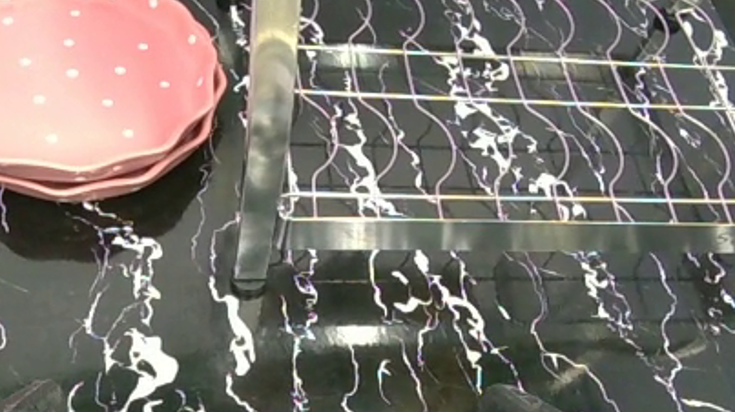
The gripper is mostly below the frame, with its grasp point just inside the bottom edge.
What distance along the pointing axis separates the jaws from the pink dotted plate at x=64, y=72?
Measured along the approach axis, the fingertips are short of the pink dotted plate at x=64, y=72 by 33.8 centimetres.
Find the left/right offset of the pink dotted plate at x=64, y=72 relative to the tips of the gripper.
The left-right offset of the pink dotted plate at x=64, y=72 with respect to the end effector is 14.8 centimetres to the left.
